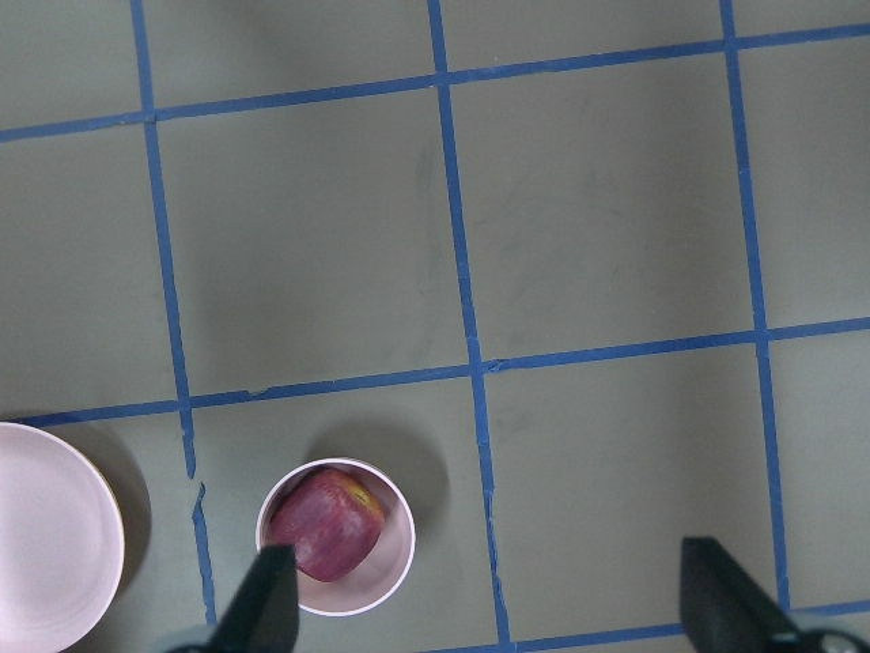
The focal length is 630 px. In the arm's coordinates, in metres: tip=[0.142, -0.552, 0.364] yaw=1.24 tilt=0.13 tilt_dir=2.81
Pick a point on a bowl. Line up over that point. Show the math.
Bowl: pixel (351, 595)
Spot straight below the gripper: (457, 409)
Gap right in the picture ≈ -0.088 m
Gap up in the picture ≈ -0.144 m
Picture right, in the arm's axes = (cos(yaw), sin(yaw)) = (cos(1.24), sin(1.24)) = (0.325, 0.946)
Picture up, in the arm's axes = (-sin(yaw), cos(yaw)) = (-0.946, 0.325)
Move = gap right · picture right + gap up · picture up = -0.088 · (0.325, 0.946) + (-0.144) · (-0.946, 0.325) = (0.108, -0.130) m
Target = tip + move = (0.142, -0.552) + (0.108, -0.130) = (0.250, -0.682) m
Length of the move = √(0.108² + (-0.130)²) = 0.169 m
Already lined up (within 0.02 m)? 0.169 ≥ 0.02, so no
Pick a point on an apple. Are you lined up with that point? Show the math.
Apple: pixel (331, 517)
Spot straight below the gripper: (457, 409)
Gap right in the picture ≈ -0.098 m
Gap up in the picture ≈ -0.075 m
Picture right, in the arm's axes = (cos(yaw), sin(yaw)) = (cos(1.24), sin(1.24)) = (0.325, 0.946)
Picture up, in the arm's axes = (-sin(yaw), cos(yaw)) = (-0.946, 0.325)
Move = gap right · picture right + gap up · picture up = -0.098 · (0.325, 0.946) + (-0.075) · (-0.946, 0.325) = (0.039, -0.117) m
Target = tip + move = (0.142, -0.552) + (0.039, -0.117) = (0.181, -0.669) m
Length of the move = √(0.039² + (-0.117)²) = 0.123 m
Lined up (within 0.02 m)? 0.123 ≥ 0.02, so no
